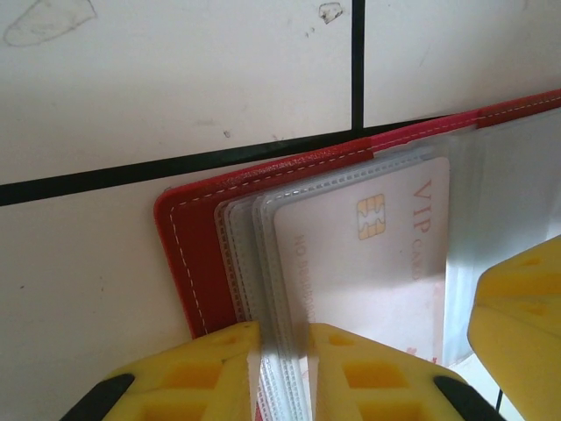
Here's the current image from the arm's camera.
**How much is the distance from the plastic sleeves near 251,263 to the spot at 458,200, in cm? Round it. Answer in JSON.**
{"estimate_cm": 7}

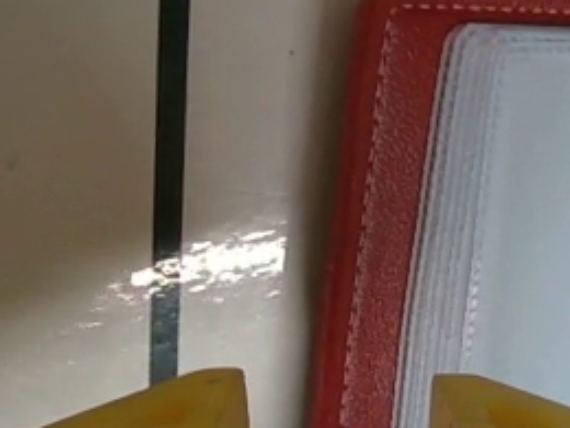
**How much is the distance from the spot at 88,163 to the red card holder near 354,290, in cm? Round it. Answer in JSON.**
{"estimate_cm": 4}

